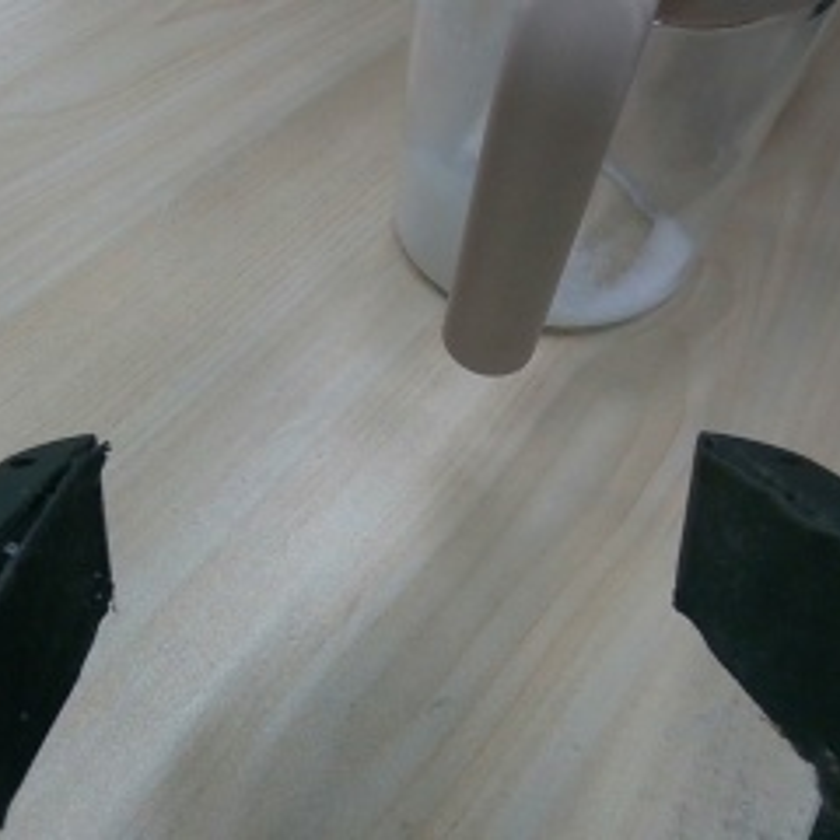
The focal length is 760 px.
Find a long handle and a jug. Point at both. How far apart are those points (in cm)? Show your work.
Long handle: at (575, 43), depth: about 10.3 cm
Jug: at (596, 106), depth: about 10.8 cm
Difference across the image: about 0.8 cm
Depth difference = 10.8 - 10.3 = 0.5 cm
Straight-line distance = sqrt(difference across the image^2 + depth difference^2) = sqrt(0.8^2 + 0.5^2) = 0.9 cm
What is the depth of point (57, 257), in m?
0.196
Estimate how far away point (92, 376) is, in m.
0.174
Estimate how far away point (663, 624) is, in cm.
14.5
